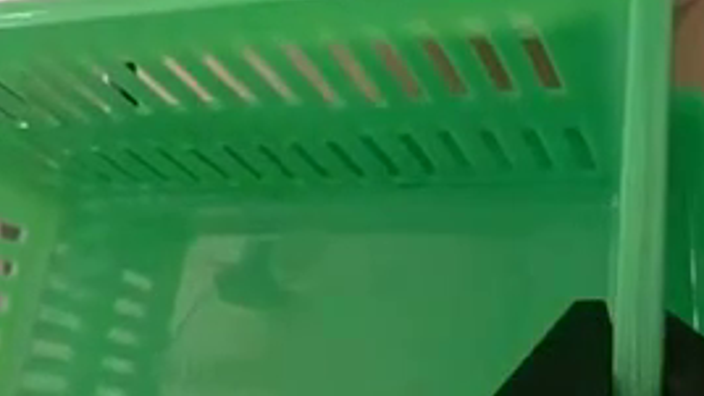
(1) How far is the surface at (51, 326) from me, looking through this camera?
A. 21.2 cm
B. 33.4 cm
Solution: A
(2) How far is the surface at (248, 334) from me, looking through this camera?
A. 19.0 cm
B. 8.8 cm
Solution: A
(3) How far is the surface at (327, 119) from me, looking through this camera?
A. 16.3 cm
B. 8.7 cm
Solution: A
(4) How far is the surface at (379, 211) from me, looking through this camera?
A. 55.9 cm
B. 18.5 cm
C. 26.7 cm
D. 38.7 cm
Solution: B
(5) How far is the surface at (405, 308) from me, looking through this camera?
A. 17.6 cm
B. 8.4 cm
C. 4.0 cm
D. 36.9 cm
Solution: A
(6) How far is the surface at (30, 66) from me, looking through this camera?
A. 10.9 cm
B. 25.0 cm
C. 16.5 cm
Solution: C
